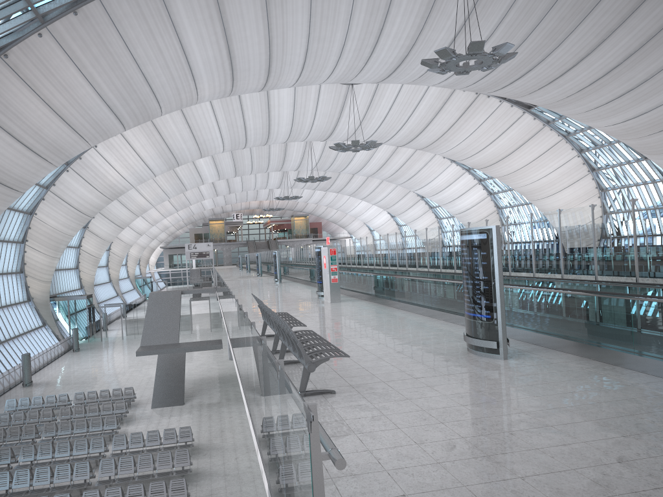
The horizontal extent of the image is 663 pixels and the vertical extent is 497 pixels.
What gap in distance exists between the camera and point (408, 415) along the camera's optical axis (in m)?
5.61

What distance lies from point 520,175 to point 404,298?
4222cm

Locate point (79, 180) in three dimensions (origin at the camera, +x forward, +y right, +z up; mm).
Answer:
(42523, -18677, 5059)

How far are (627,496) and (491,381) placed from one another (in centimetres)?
320

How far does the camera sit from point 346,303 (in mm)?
18146

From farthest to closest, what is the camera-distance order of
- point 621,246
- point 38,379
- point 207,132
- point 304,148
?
1. point 304,148
2. point 207,132
3. point 38,379
4. point 621,246

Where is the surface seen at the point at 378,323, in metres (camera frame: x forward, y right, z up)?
(12.77, 1.04, -1.66)

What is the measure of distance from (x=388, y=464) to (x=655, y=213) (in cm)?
648

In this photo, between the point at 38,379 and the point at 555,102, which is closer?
the point at 38,379

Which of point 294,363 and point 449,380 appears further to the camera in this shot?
point 294,363

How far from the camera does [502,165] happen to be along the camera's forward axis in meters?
53.2

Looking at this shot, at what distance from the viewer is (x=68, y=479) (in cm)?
1660

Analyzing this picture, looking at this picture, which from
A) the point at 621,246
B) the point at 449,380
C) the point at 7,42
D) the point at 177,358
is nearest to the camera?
the point at 449,380

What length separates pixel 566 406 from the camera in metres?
5.63

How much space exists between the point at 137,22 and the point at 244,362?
21949mm

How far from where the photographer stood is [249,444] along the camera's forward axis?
797 inches

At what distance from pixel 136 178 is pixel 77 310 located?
13123mm

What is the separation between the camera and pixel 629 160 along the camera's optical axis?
46.3m

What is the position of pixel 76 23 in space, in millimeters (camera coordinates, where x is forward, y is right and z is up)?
(23113, -10256, 9057)

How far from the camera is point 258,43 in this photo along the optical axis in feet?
90.7

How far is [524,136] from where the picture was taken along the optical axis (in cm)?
4928

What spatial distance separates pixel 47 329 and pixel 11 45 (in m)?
29.1

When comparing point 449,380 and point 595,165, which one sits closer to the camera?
point 449,380
